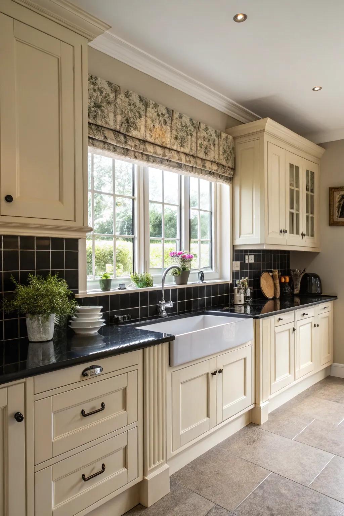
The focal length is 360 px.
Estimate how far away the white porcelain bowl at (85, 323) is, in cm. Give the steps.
Opposite edges: (70, 324), (104, 322)
Real size: about 18.3 cm
Size in the image = sqrt((104 - 70)^2 + (324 - 322)^2) = 34 px
Depth = focal length * real size / size in the image = 360 * 18.3 / 34 = 193.8 cm
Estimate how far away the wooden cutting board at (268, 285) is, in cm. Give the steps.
Opposite edges: (264, 272), (269, 299)
Real size: about 29.4 cm
Size in the image = sqrt((269 - 264)^2 + (299 - 272)^2) = 27 px
Depth = focal length * real size / size in the image = 360 * 29.4 / 27 = 392.0 cm
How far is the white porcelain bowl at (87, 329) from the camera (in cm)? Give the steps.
Opposite edges: (69, 325), (104, 325)
Real size: about 18.7 cm
Size in the image = 104 - 69 = 35 px
Depth = focal length * real size / size in the image = 360 * 18.7 / 35 = 192.3 cm
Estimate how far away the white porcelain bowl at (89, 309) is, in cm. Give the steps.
Opposite edges: (76, 309), (102, 308)
Real size: about 14.4 cm
Size in the image = sqrt((102 - 76)^2 + (309 - 308)^2) = 26 px
Depth = focal length * real size / size in the image = 360 * 14.4 / 26 = 199.4 cm
